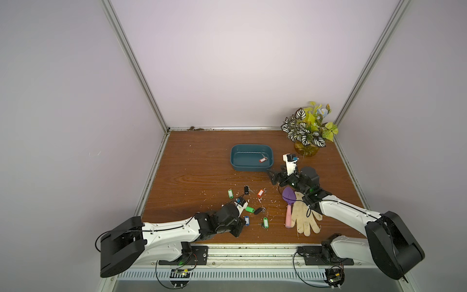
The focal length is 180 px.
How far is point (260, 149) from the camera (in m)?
1.061
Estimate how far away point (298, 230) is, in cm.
81.5
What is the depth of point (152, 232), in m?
0.474
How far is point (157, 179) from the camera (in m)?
1.016
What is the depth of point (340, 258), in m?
0.618
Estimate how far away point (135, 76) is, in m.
0.933
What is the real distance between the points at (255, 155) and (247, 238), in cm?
46.6
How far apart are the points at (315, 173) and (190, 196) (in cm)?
63.1
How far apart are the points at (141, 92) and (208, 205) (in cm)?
73.2
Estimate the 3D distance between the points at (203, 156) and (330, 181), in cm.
75.9
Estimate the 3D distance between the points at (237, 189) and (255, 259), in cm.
32.6
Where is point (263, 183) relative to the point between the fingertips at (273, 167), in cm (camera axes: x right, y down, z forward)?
-3.2, 10.4, 12.6
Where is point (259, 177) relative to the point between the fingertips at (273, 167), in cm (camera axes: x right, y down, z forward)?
-5.0, 7.4, 14.9
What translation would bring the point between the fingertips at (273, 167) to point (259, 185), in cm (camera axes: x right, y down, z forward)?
-5.6, 11.6, 11.6
